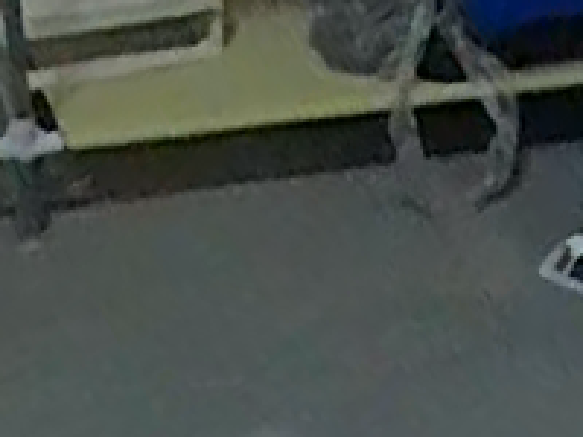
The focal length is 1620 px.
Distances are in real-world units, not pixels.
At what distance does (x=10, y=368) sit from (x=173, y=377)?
164mm

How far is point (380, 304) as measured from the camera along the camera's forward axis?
1.66 m

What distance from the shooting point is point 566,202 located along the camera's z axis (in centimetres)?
163.7

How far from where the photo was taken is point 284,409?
5.380 feet

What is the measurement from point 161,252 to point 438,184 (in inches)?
11.41

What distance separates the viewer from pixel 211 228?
1.63 metres

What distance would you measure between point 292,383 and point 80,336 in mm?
232

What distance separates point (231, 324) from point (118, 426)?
0.16 m

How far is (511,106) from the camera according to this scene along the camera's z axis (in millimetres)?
1631

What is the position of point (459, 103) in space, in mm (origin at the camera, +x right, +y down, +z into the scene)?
(170, -117, 1646)

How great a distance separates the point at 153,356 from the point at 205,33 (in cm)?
33.2

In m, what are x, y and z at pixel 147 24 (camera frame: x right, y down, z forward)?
(-0.140, -0.189, 1.615)

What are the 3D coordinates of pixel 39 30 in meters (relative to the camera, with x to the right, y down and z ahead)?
(-0.231, -0.173, 1.536)

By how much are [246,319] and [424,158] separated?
243 mm

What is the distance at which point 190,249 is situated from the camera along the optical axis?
5.270 feet

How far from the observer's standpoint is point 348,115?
1650mm

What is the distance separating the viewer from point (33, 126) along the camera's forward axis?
60.31 inches

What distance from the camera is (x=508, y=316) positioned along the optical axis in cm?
163.6
